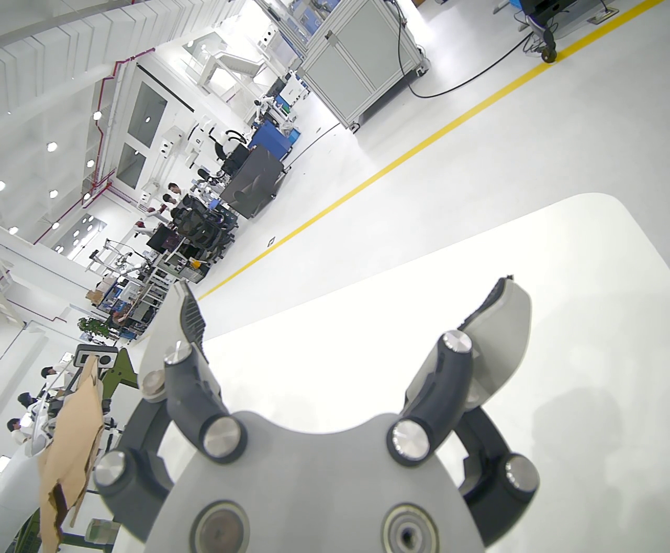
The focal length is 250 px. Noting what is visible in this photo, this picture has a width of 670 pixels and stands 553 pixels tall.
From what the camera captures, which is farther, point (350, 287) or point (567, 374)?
point (350, 287)

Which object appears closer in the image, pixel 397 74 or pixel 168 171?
pixel 397 74

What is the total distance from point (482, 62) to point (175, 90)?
5.306m

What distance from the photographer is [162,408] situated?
0.073m

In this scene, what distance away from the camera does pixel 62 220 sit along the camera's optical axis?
479.6 centimetres

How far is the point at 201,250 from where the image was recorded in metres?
3.136

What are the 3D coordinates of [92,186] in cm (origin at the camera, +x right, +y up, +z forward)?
(-533.6, 171.7, 525.1)

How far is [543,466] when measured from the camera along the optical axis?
0.480 feet

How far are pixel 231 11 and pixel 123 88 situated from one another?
2.808m

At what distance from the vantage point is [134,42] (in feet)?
12.622

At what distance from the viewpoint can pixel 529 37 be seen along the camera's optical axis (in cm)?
140.4

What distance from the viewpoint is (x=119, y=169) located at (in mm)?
5408

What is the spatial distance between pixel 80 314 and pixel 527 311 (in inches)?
238.67

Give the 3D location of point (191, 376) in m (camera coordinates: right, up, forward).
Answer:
(-0.040, -0.032, 0.069)

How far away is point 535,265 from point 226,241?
3.352 meters

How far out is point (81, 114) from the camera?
4.128 m

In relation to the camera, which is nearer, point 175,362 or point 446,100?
point 175,362
